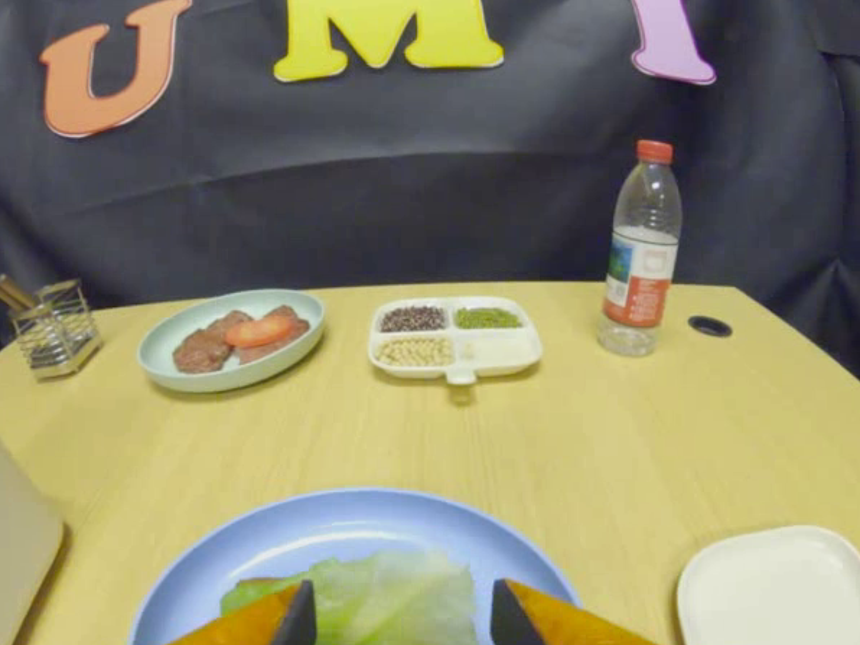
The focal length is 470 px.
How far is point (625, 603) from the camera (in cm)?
19.5
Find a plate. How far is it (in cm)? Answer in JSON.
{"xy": [334, 524], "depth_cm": 24.2}
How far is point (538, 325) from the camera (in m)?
0.51
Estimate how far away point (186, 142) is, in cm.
57.8
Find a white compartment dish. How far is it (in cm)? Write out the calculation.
Pixel: (488, 351)
Edges: (368, 340), (540, 340)
Span in pixels = 540 - 368 = 172 px
Physical span: about 16.9 cm
Depth = focal length * physical span / span in pixels = 470 * 16.9 / 172 = 46.2 cm
